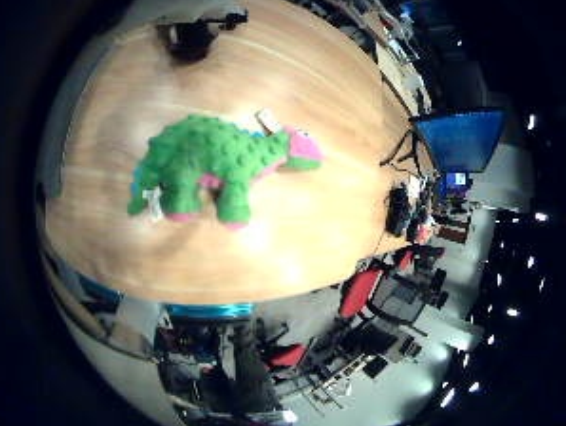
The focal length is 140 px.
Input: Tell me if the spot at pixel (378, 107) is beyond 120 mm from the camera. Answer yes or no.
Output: yes
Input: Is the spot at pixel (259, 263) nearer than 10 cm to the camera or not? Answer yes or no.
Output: no
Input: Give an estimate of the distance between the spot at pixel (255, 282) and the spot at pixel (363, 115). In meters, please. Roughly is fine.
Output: ~0.47 m
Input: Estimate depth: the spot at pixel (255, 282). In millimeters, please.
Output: ~268 mm
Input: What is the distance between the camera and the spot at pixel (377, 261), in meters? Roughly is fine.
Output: ~1.09 m
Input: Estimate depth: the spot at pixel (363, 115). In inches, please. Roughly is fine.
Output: ~11 in
